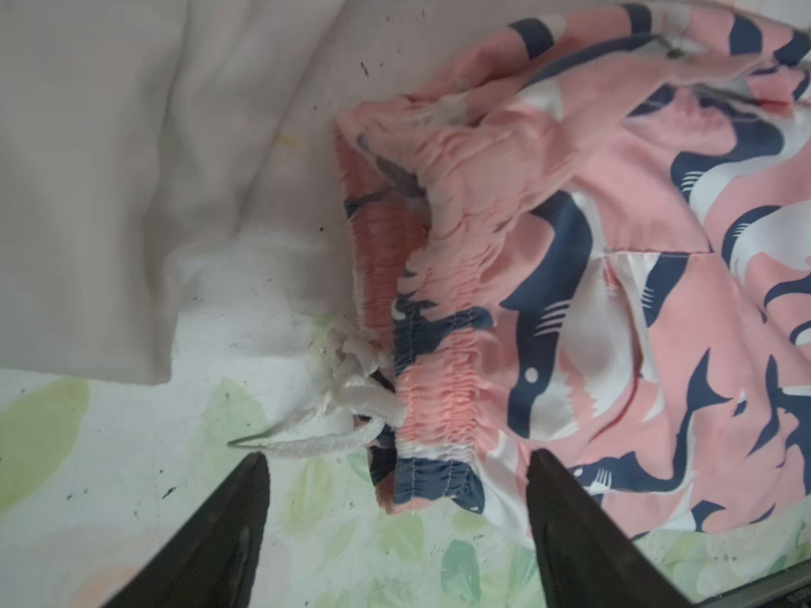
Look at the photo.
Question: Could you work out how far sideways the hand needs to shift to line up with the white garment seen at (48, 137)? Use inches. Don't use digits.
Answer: left: three inches

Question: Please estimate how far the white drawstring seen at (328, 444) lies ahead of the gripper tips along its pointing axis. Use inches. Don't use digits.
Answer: two inches

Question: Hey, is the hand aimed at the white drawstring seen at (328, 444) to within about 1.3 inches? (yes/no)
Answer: no

